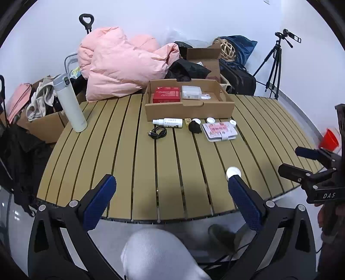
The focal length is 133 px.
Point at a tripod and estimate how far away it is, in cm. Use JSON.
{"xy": [274, 64], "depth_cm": 74.6}
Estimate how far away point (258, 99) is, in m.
0.591
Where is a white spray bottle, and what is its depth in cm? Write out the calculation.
Location: (168, 122)
Opposite edges: (152, 122), (182, 123)
Apparent size = sqrt((182 - 152)**2 + (123 - 122)**2) = 30 px
True size ~ 9.6 cm
Depth = focal length * true size / apparent size = 133 * 9.6 / 30 = 42.6 cm
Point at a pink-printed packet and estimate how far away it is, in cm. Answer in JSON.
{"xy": [219, 130], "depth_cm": 39.1}
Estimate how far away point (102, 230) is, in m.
0.539
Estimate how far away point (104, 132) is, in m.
0.409
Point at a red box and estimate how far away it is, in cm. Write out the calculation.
Location: (166, 95)
Opposite edges: (153, 95), (180, 93)
Apparent size = sqrt((180 - 153)**2 + (95 - 93)**2) = 27 px
True size ~ 10.4 cm
Depth = focal length * true size / apparent size = 133 * 10.4 / 27 = 51.2 cm
